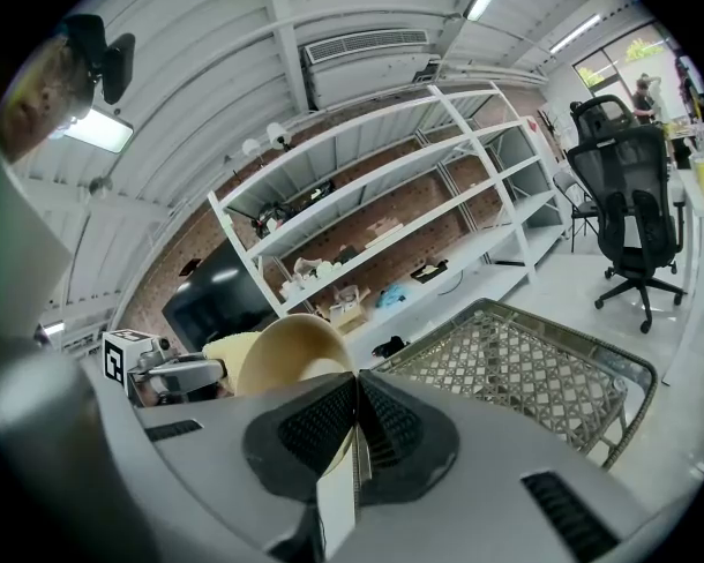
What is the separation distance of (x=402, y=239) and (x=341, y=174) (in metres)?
0.878

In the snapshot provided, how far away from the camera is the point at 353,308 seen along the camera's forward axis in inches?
43.65

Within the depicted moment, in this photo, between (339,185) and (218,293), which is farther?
(339,185)

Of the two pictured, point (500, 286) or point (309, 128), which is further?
point (309, 128)

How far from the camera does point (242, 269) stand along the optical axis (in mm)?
1166

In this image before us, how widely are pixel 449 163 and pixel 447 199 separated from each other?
0.422 meters

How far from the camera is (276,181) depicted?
1150 millimetres

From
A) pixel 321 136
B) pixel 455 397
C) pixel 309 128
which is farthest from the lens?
pixel 309 128

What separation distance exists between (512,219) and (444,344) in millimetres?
1316

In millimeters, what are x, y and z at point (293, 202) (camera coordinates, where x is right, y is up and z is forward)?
(-550, 744, 1525)

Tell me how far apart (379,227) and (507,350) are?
94.6 centimetres

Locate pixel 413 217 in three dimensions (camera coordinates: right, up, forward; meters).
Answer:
(0.618, 0.648, 1.640)

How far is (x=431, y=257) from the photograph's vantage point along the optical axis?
1.311m

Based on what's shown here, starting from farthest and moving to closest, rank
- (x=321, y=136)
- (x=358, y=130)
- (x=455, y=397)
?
(x=358, y=130)
(x=321, y=136)
(x=455, y=397)

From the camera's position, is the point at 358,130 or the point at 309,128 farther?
the point at 309,128

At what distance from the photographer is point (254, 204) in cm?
124.8

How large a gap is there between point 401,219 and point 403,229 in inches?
26.67

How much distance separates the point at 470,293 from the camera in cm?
139.0

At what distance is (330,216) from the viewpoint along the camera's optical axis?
1372 mm

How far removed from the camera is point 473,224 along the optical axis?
1607mm

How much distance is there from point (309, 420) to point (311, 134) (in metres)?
2.171

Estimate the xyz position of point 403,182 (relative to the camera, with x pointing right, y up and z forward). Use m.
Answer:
(0.498, 0.972, 1.542)

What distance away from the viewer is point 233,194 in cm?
94.6
